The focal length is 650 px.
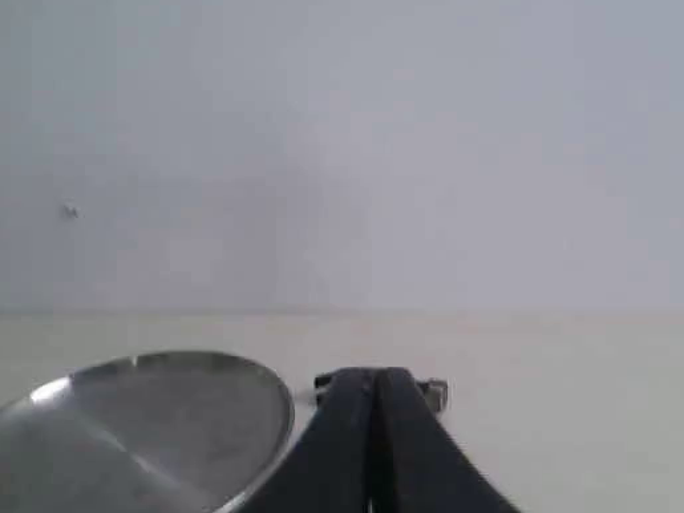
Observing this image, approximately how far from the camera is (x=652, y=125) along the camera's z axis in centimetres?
58.9

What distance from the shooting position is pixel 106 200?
0.719 meters

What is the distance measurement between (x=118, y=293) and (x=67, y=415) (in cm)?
20.7

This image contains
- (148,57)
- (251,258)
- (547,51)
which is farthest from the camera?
(251,258)

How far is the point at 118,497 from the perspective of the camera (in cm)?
48.1

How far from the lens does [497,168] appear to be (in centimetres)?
63.1

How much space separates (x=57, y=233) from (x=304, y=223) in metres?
0.279

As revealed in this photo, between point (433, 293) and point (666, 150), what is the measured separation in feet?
0.867

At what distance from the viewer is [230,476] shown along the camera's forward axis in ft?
1.591

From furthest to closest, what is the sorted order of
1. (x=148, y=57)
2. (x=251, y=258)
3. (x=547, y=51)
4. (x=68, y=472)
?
(x=251, y=258) > (x=148, y=57) > (x=547, y=51) > (x=68, y=472)

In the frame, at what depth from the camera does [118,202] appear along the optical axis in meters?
0.718

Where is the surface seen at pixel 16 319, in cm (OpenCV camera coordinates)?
(-37.4, 7.2, 78.2)

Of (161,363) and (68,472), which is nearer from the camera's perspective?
(68,472)

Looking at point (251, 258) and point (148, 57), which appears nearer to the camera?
point (148, 57)

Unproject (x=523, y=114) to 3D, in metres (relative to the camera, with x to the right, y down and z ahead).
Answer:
(0.171, -0.133, 0.607)

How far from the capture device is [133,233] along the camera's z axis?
730mm

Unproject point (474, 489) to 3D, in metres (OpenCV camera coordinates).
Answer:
(0.016, 0.028, 0.078)

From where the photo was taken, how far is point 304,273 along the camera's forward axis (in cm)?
71.6

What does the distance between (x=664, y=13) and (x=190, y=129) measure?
45.6 cm

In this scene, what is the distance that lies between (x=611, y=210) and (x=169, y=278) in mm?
475

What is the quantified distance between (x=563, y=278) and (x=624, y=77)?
20.4 cm

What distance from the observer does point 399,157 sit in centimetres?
64.5
